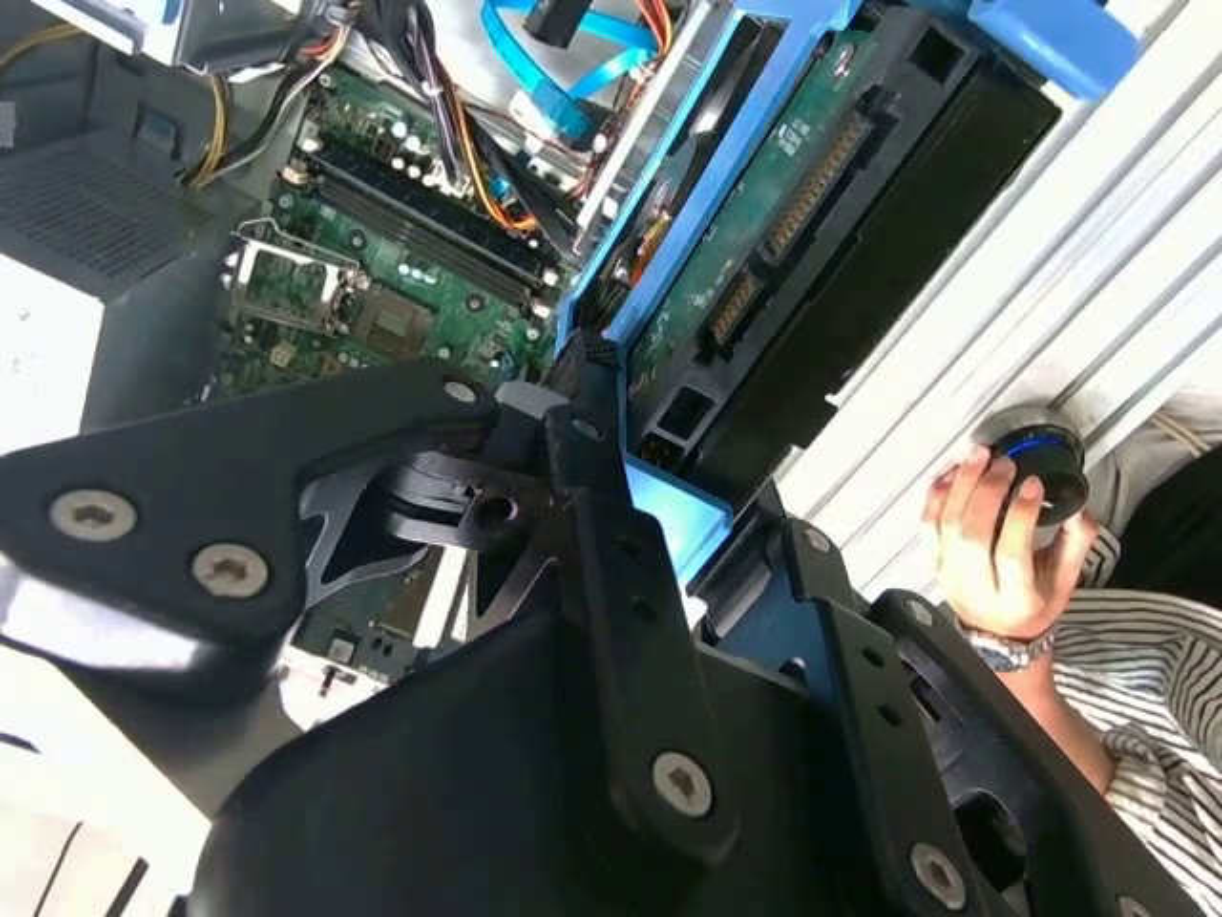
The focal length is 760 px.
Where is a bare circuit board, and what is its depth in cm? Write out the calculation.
Pixel: (816, 134)
Edge pixels: (679, 352), (873, 45)
Span in the image = √((873 - 679)² + (352 - 45)²) = 363 px
Real span ≈ 5.3 cm
Distance from the camera = focal length × real span / span in the image = 760 × 5.3 / 363 = 11.1 cm
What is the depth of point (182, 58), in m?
0.258
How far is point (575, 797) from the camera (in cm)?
6.6
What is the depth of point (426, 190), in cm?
40.7
